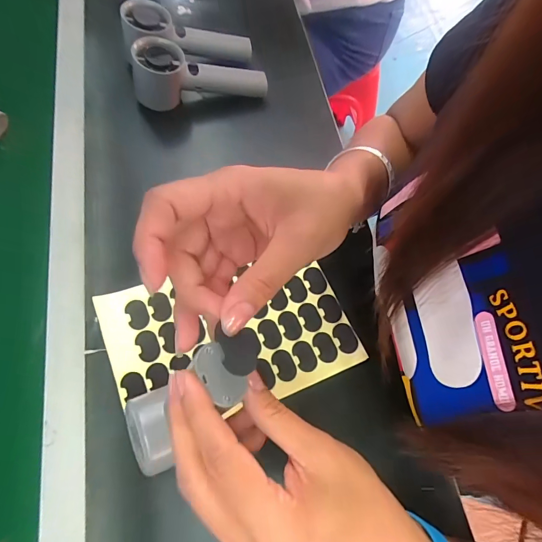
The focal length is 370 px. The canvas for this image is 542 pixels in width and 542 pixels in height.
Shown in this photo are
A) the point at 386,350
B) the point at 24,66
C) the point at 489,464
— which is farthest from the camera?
the point at 24,66

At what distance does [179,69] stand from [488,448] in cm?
44.2

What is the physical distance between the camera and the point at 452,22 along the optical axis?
215.7cm

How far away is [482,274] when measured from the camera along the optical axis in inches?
8.28

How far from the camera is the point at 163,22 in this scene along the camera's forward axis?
0.430 m

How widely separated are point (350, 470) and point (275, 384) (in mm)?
164

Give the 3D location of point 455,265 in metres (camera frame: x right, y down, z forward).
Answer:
(0.112, -0.004, 0.224)

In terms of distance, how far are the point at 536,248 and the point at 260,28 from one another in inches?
18.38

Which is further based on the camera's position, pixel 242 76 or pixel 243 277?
pixel 242 76

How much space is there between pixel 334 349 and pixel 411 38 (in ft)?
5.911

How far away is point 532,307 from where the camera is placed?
7.44 inches

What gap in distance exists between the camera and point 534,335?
18.4 cm

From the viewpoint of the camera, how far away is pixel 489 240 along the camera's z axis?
207 millimetres

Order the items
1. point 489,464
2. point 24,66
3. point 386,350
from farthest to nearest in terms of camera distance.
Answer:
point 24,66
point 386,350
point 489,464

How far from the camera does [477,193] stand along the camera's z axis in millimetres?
200

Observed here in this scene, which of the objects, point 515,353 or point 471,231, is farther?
point 471,231

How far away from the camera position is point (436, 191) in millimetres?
210

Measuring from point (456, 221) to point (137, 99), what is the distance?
1.280 feet

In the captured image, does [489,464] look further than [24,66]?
No

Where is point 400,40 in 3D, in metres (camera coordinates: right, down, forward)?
(0.556, -0.991, 1.582)

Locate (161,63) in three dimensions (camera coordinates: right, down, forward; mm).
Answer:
(-123, -231, 404)

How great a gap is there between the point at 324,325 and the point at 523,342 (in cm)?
19.1

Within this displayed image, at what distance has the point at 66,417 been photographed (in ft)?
0.998
